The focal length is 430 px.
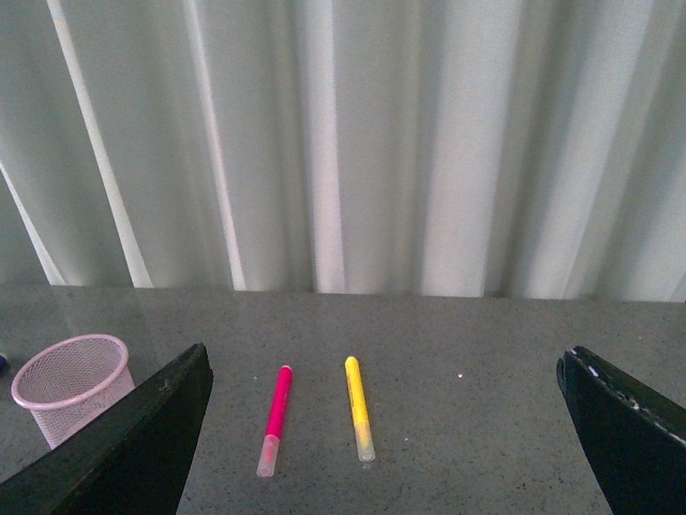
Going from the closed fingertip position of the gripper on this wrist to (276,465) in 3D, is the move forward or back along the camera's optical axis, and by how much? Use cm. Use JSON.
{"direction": "forward", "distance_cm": 29.6}

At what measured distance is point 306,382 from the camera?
19.27 inches

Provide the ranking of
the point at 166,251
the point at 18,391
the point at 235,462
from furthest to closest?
the point at 166,251
the point at 235,462
the point at 18,391

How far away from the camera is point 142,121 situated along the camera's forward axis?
0.565 m

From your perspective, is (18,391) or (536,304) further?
(536,304)

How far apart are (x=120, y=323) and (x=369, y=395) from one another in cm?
37.2

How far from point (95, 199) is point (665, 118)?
0.793 m

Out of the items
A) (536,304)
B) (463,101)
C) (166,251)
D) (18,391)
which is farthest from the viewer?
(166,251)

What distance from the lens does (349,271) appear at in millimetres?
635

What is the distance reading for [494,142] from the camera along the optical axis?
523 millimetres

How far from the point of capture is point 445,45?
491 millimetres

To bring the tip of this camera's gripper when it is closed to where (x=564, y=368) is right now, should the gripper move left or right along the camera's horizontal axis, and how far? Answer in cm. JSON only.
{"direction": "right", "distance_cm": 4.3}

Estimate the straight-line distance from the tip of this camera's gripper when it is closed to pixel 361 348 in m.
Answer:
0.448

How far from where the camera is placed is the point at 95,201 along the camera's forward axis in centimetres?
65.4

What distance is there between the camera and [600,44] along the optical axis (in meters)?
0.464

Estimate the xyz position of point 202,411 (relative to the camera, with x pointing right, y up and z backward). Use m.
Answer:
(-0.032, -0.034, -0.096)

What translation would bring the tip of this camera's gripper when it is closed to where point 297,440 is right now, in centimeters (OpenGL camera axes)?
(-5.3, -15.3, -31.9)

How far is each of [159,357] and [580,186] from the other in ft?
1.892

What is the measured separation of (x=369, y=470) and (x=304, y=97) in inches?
16.87

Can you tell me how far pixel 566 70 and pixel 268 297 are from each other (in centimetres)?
49.3

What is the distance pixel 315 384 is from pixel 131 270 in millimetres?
371

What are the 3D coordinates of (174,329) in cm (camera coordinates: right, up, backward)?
(-23.2, -9.2, -58.4)

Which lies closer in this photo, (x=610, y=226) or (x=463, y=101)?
(x=463, y=101)

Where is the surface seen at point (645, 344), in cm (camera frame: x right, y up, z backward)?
(38.2, -10.4, -53.4)

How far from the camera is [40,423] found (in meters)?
0.352

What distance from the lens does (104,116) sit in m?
0.529

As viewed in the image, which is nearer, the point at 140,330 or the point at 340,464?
the point at 340,464
